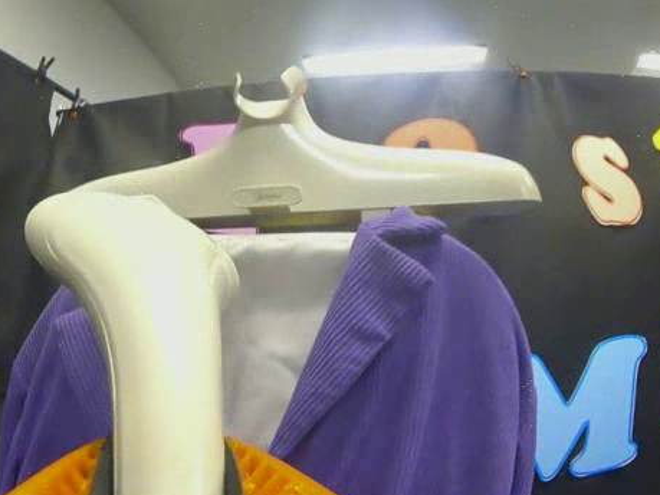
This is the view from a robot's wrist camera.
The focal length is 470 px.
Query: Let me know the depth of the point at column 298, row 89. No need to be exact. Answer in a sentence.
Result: The camera is 14 inches from the point at column 298, row 89.
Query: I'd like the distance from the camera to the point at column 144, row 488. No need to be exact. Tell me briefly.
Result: Depth: 4 inches.
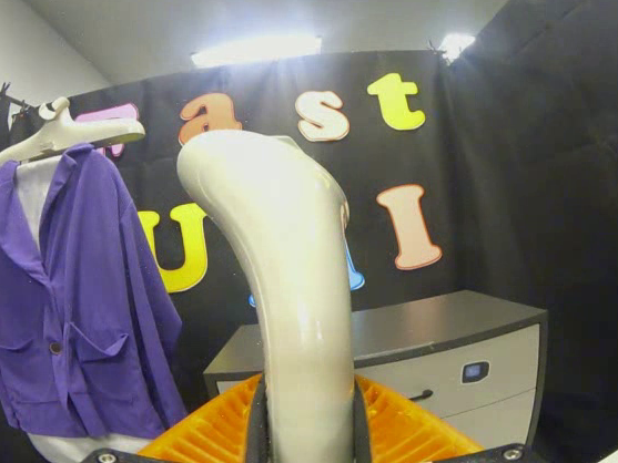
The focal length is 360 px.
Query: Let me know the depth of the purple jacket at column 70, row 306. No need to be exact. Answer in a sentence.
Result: The camera is 18 inches from the purple jacket at column 70, row 306.
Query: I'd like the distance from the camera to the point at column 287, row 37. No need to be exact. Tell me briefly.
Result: Depth: 112 inches.
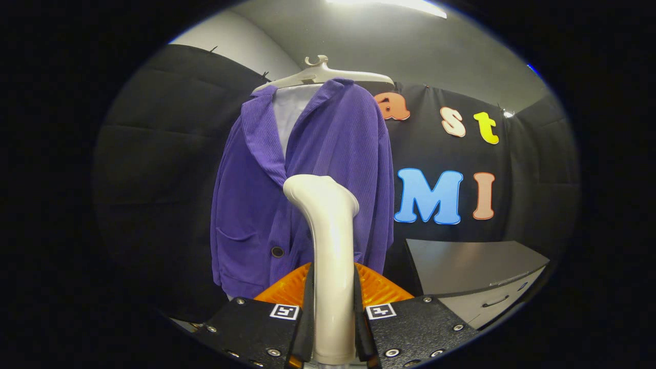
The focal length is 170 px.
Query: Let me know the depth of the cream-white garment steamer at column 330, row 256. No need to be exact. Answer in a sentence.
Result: The camera is 4 inches from the cream-white garment steamer at column 330, row 256.
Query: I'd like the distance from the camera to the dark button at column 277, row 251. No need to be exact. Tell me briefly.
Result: Depth: 9 inches.
